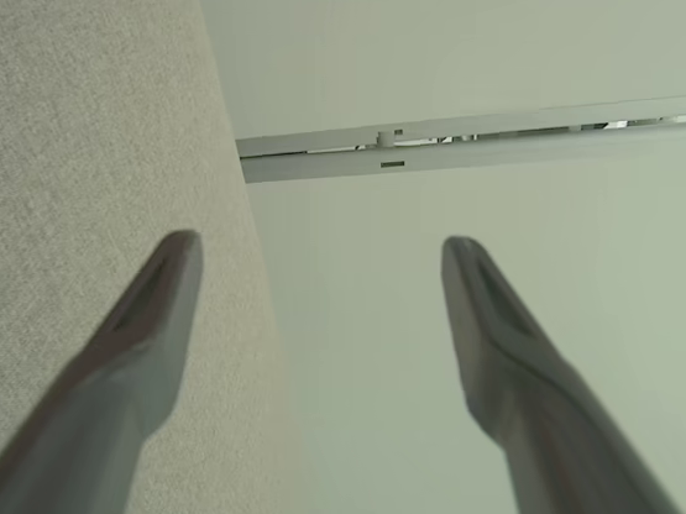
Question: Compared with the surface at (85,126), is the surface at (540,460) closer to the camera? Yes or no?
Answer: Yes

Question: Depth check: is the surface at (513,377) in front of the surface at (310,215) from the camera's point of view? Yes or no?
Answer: Yes

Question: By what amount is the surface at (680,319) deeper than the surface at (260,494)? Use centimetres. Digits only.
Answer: 51.9

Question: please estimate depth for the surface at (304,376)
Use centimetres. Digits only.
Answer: 111.8

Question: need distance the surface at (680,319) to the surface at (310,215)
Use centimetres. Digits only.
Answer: 61.1

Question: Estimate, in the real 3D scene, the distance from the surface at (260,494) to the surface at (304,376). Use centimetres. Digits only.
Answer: 64.3

